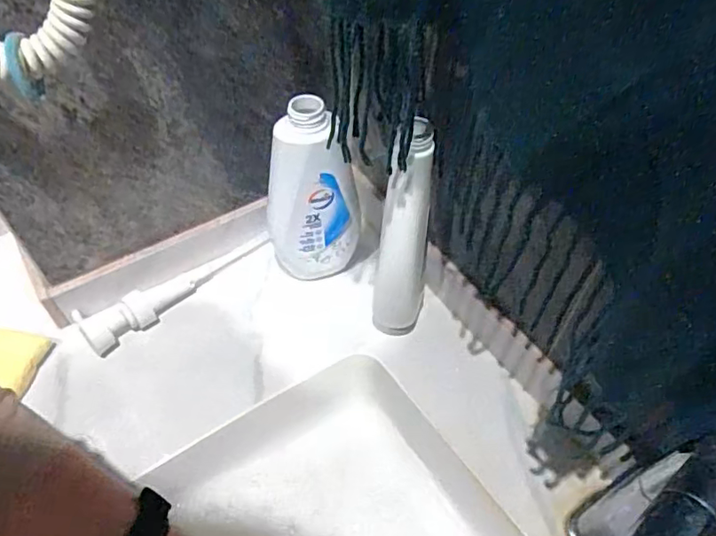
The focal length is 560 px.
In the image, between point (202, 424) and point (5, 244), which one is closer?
point (202, 424)

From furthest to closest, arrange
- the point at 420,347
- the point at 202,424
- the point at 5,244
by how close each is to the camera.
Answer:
the point at 5,244 > the point at 420,347 > the point at 202,424

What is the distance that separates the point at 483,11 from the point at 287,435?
15.88 inches

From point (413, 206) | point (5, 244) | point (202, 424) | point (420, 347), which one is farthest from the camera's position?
point (5, 244)

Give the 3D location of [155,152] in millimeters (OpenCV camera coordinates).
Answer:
(-178, -102, 505)

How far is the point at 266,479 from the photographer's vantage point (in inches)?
20.49

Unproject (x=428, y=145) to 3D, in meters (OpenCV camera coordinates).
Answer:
(0.052, -0.091, 0.418)

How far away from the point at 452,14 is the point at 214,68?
258 mm

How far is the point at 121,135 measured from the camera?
18.60 inches

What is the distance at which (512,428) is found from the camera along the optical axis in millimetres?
503

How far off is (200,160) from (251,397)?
22.6 cm

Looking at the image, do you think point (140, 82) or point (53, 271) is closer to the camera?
point (140, 82)

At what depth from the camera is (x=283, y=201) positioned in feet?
1.720

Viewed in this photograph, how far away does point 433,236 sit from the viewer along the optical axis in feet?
1.810

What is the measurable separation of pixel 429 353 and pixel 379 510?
15.3cm

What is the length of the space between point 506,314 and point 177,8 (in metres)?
0.370

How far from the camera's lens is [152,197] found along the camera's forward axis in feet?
1.741

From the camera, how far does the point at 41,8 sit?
0.378 meters

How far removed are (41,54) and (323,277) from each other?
0.325 m

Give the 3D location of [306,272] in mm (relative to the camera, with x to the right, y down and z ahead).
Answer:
(-54, 5, 592)

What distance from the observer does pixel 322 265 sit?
579 mm

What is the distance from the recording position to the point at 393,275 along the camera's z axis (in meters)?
0.515
